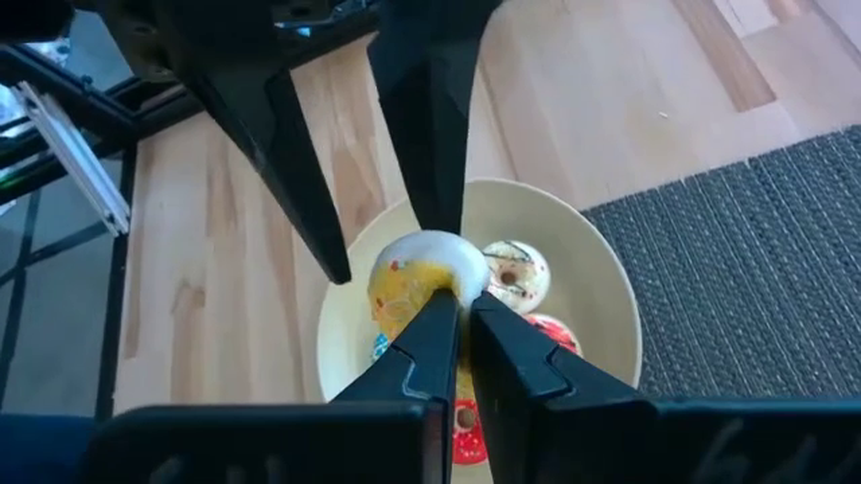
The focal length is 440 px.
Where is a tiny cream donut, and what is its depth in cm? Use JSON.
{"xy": [428, 262], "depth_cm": 10.8}
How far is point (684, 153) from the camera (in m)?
0.276
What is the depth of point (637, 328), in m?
0.231
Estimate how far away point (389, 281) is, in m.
0.113
